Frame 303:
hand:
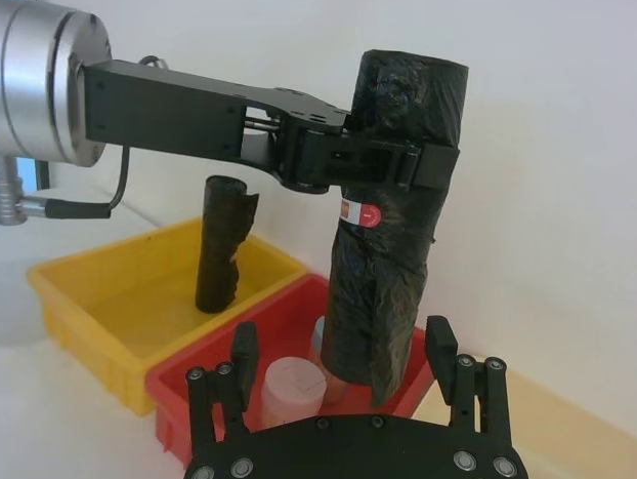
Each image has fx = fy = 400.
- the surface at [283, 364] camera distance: 33.1 centimeters.
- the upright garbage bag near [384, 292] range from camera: 18.8 centimeters.
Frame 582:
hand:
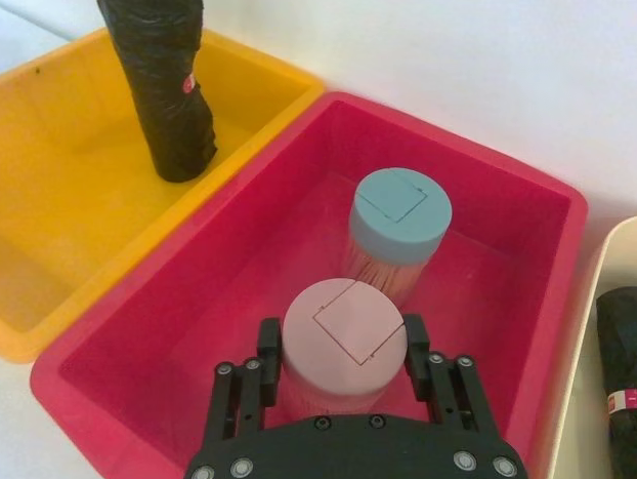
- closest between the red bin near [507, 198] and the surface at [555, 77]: The surface at [555, 77].
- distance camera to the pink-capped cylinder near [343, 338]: 15.4 centimeters.
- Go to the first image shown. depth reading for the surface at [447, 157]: 17.4 centimeters.
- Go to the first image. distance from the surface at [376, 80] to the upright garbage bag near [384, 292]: 9.3 centimeters.
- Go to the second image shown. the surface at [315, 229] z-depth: 28.8 centimeters.
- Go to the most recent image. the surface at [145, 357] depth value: 20.8 centimeters.
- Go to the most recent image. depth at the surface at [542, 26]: 20.7 centimeters.
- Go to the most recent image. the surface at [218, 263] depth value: 23.0 centimeters.
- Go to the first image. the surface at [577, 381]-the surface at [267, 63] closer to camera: The surface at [577, 381].
